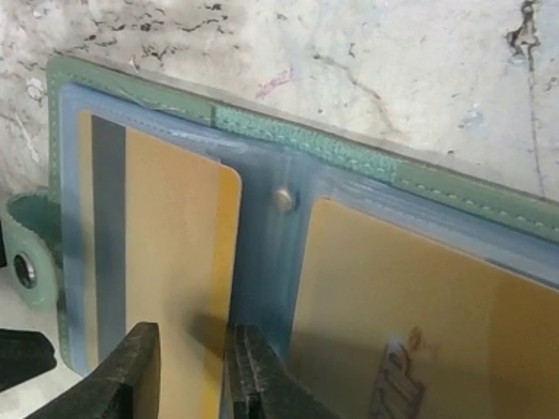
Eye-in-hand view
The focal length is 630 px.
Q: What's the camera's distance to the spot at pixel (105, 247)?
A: About 16.9 centimeters.
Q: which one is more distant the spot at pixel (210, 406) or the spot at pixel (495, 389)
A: The spot at pixel (210, 406).
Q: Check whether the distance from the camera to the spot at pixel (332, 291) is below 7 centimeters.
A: No.
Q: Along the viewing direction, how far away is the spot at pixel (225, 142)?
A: About 14.4 centimeters.
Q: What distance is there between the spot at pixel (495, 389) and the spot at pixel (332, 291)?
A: About 3.7 centimeters.
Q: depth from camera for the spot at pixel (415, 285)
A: About 12.6 centimeters.
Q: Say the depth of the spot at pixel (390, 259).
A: About 12.8 centimeters.
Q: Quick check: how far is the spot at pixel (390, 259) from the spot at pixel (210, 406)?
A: About 6.6 centimeters.
